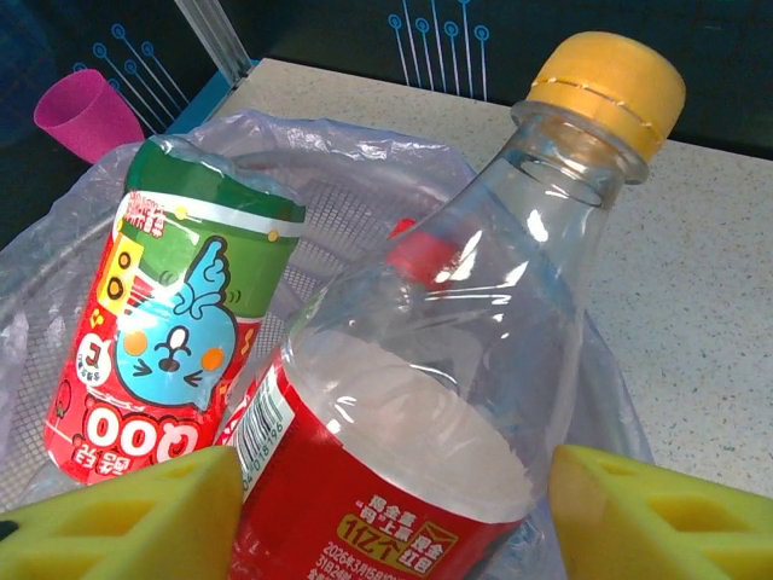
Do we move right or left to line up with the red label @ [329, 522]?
left
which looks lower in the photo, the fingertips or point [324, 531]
point [324, 531]
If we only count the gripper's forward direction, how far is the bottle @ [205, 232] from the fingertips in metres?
roughly 0.075 m
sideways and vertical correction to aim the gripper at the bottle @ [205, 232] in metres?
0.060 m to the left, 0.024 m up
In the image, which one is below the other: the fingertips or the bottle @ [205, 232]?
the fingertips
